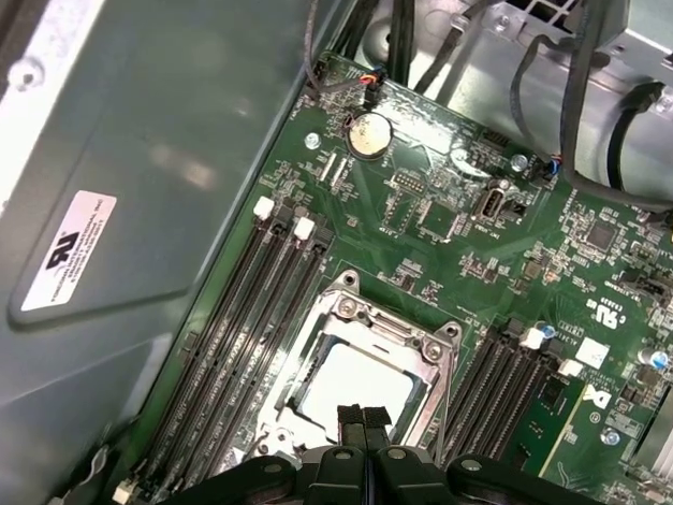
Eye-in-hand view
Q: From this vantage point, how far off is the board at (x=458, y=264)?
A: 20.7 cm.
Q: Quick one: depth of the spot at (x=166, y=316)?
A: 18.7 cm.
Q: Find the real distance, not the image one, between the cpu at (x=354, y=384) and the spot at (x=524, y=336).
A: 8.1 cm.
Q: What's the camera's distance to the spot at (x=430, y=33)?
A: 22.4 cm.
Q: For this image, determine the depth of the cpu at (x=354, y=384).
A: 19.9 cm.
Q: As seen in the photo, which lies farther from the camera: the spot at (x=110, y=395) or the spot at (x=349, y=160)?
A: The spot at (x=349, y=160).
